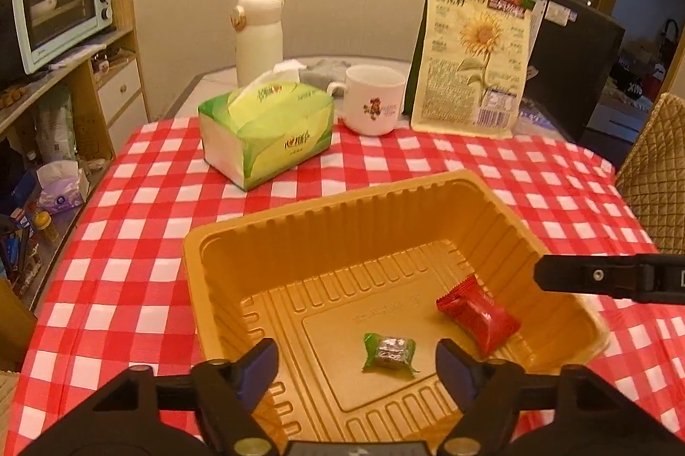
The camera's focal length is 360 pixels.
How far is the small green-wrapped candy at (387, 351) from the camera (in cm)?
27.6
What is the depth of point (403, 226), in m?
0.330
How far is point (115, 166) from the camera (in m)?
0.396
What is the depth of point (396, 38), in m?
1.022
